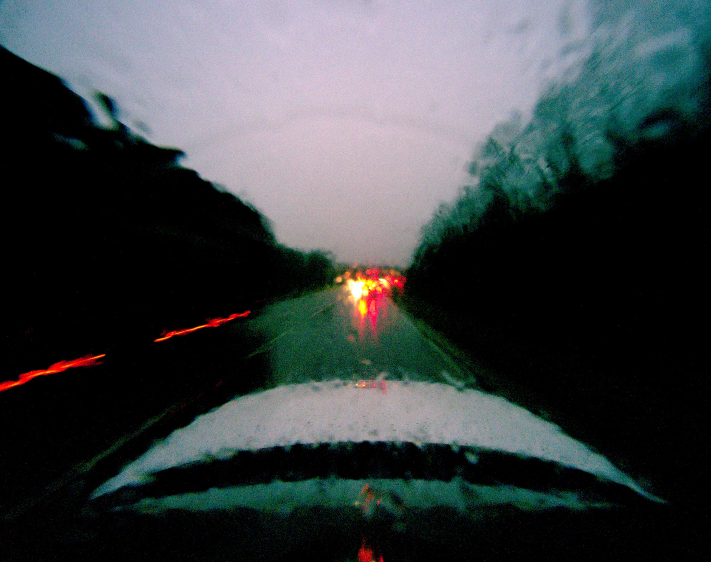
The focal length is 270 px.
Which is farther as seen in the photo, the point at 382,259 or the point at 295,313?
the point at 382,259

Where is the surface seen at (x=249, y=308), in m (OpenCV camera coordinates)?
(-3.11, 0.81, 7.44)

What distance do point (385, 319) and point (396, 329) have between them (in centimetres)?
196

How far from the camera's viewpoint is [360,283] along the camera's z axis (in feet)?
235

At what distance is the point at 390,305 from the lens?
34.3 metres

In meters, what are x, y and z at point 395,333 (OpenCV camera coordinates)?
(4.44, 6.82, 33.71)

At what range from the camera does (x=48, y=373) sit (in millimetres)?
2724

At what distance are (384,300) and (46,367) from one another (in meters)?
32.3

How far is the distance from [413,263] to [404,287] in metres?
3.22

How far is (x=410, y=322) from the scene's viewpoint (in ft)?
31.4

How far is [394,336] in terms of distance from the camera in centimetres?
3350

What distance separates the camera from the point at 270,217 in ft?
28.1

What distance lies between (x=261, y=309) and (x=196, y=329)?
10.0 ft

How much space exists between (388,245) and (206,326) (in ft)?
97.9

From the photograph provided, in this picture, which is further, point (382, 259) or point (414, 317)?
point (382, 259)

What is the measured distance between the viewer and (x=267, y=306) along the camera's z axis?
8475 mm

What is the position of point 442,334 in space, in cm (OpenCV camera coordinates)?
(235, 157, 768)

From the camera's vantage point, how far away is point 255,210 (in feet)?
25.1

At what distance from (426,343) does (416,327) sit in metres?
2.21

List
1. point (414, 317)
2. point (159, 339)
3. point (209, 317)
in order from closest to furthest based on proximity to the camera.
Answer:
point (159, 339)
point (209, 317)
point (414, 317)

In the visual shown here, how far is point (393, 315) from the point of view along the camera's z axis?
34010 mm

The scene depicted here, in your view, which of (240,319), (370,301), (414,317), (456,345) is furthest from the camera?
(370,301)
